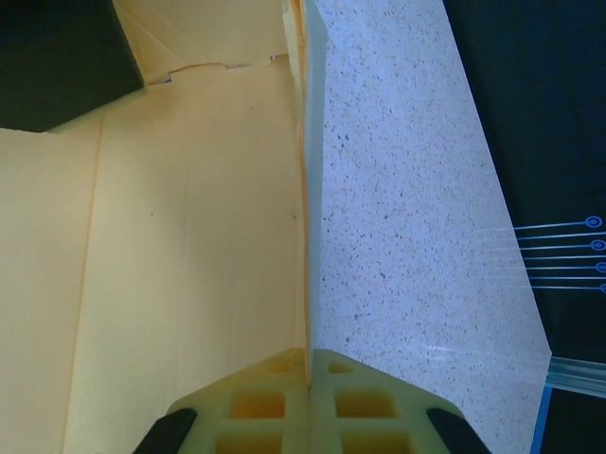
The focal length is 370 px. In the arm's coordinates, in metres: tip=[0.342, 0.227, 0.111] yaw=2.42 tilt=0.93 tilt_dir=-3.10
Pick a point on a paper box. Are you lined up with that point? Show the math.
Paper box: at (161, 224)
Where the gripper would land if lowered vertically: (180, 337)
Offset right in the picture ≈ -0.007 m
Offset up in the picture ≈ 0.044 m
Picture right, in the arm's axes = (cos(yaw), sin(yaw)) = (cos(2.42), sin(2.42)) = (-0.751, 0.661)
Picture up, in the arm's axes = (-sin(yaw), cos(yaw)) = (-0.661, -0.751)
Move = offset right × picture right + offset up × picture up = -0.007 × (-0.751, 0.661) + 0.044 × (-0.661, -0.751) = (-0.024, -0.038) m
Target = tip + move = (0.342, 0.227) + (-0.024, -0.038) = (0.318, 0.189) m
Distance to move = √((-0.024)² + (-0.038)²) = 0.045 m
Lined up (within 0.02 m)? 0.045 ≥ 0.02, so no
